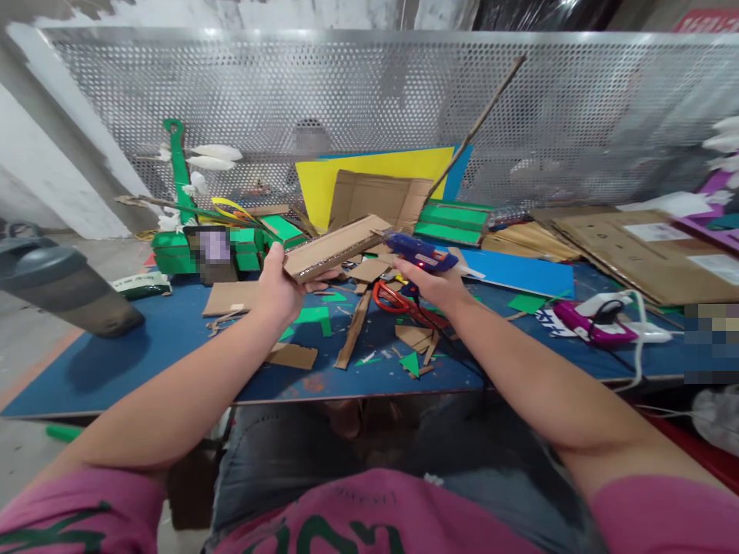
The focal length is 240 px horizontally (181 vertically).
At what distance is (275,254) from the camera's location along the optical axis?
0.938 feet

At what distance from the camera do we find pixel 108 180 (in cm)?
168.9

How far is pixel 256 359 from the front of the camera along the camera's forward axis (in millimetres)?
284

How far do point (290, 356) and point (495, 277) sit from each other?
1.486ft

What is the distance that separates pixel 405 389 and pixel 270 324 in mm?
220

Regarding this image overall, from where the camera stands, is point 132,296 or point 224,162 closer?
point 132,296

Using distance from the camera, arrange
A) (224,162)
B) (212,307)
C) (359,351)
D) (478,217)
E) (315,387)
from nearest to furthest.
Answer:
1. (315,387)
2. (359,351)
3. (212,307)
4. (224,162)
5. (478,217)

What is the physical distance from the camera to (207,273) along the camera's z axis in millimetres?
459

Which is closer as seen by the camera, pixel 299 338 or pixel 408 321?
pixel 299 338

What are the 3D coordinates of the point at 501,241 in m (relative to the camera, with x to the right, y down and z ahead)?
(0.343, -0.124, 0.692)

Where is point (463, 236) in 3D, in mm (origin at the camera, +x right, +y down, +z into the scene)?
(225, -131, 630)

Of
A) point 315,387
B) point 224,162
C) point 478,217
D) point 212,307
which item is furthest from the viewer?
point 478,217

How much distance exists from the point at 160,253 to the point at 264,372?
380mm

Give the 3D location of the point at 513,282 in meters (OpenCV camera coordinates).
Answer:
(0.289, 0.014, 0.538)

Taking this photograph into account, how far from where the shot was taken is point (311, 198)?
2.040 feet

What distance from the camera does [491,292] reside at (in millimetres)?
531

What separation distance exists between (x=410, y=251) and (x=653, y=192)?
0.987 meters

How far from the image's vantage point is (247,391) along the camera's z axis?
30.7 centimetres

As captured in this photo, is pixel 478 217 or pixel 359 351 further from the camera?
pixel 478 217

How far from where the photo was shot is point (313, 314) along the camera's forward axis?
0.430 meters

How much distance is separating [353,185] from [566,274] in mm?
552

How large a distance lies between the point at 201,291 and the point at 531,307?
2.148ft

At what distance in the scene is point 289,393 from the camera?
311 millimetres
